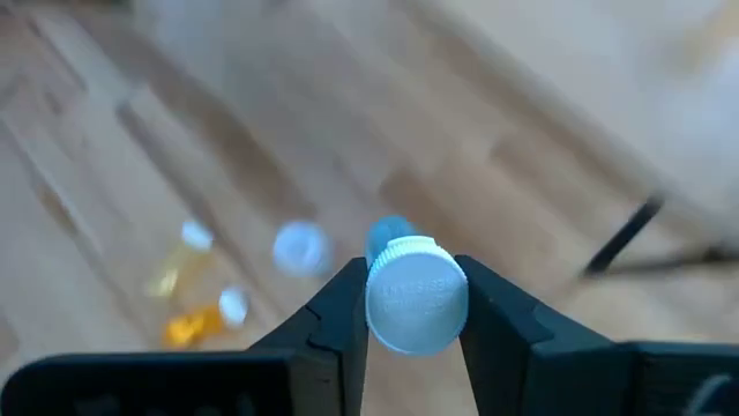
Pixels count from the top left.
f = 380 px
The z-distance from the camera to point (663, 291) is 29 centimetres.
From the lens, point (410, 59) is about 35 centimetres away.
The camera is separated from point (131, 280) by 33 centimetres.
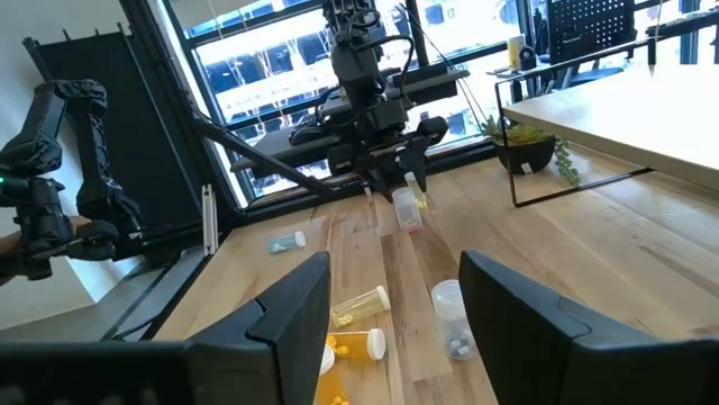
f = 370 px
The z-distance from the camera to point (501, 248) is 44 centimetres.
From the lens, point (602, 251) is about 38 centimetres away.
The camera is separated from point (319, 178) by 83 centimetres.
